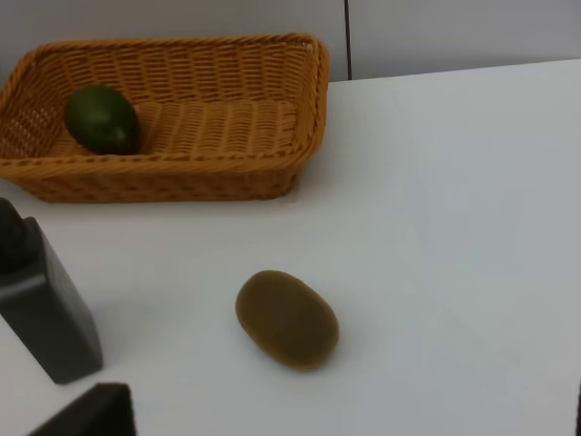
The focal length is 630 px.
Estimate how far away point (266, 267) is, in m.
0.511
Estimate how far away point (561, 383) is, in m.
0.421
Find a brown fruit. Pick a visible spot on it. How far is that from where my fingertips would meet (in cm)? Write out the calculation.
Where the fingertips would meet: pixel (357, 411), depth ≈ 12.0 cm
Brown fruit: pixel (288, 319), depth ≈ 42.5 cm
Forward = object depth − fingertip depth = 42.5 − 12.0 = 30.5 cm
Right of the fingertips ≈ -3.4 cm
Down from the fingertips ≈ 1.7 cm
Distance = √(forward² + right² + down²) = √(30.5² + (-3.4)² + 1.7²) = 30.7 cm
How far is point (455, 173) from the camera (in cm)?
57.6
